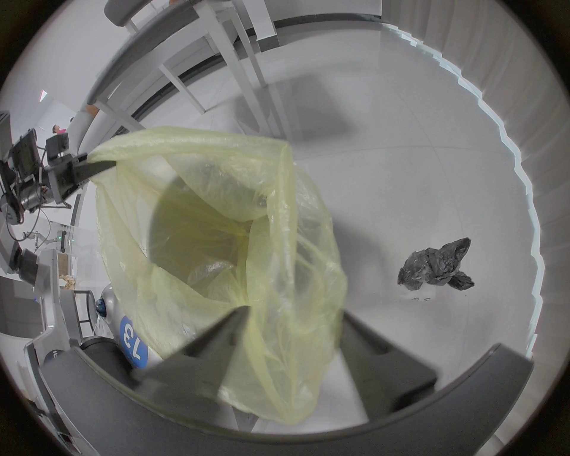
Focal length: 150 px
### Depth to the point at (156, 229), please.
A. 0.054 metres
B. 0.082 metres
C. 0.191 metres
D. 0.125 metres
C. 0.191 metres

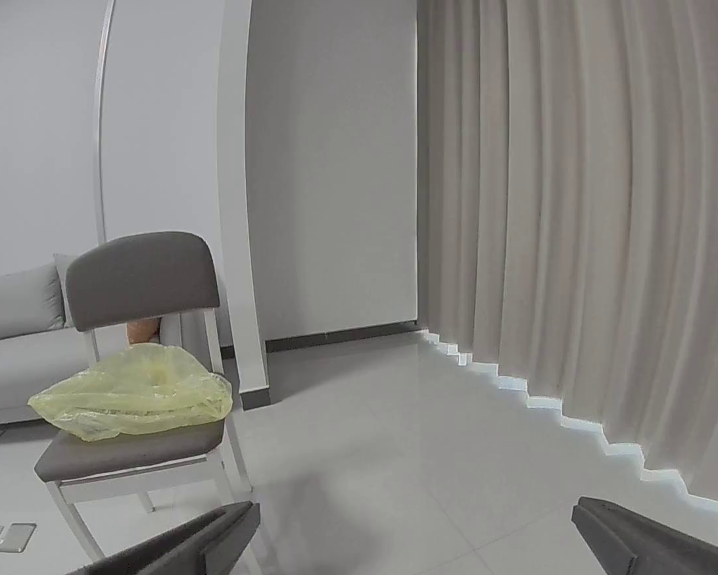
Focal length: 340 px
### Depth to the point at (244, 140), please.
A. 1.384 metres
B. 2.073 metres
A. 1.384 metres

